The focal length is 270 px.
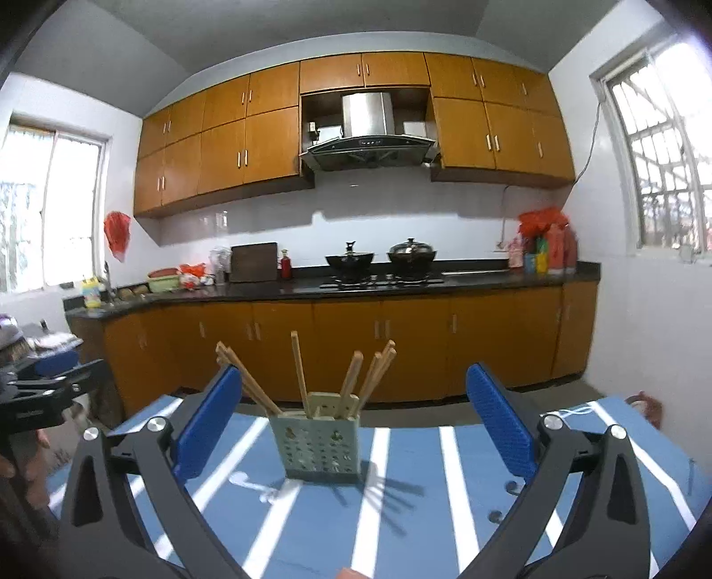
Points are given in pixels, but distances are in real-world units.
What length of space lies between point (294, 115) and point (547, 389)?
2570 millimetres

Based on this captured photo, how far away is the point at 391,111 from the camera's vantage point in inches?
61.37

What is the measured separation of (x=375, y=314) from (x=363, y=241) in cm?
71.3

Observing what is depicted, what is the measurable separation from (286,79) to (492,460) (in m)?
2.27

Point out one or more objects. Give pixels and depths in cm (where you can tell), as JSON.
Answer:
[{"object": "utensil holder", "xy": [321, 443], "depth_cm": 35.6}, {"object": "chopsticks", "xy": [301, 372]}, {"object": "dark countertop", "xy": [481, 281], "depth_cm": 152.4}]

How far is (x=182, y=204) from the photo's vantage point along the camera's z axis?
6.004 ft

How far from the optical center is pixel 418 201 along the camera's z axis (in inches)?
76.27

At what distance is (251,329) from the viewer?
157.5 centimetres

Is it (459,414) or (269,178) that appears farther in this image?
(269,178)

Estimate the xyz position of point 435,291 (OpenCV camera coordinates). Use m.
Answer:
(0.443, 0.009, 1.457)

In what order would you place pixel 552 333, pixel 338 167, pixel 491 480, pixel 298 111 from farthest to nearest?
pixel 338 167
pixel 298 111
pixel 552 333
pixel 491 480

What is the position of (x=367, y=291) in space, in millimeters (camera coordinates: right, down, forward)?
(69, 4, 1488)

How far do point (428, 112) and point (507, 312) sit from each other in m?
1.49

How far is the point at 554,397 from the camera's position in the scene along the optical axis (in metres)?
1.35

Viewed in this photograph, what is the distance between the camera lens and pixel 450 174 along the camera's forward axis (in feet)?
5.61

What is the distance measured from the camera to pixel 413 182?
1.92 meters

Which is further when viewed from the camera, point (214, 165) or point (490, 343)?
point (214, 165)

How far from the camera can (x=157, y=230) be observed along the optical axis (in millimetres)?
2133
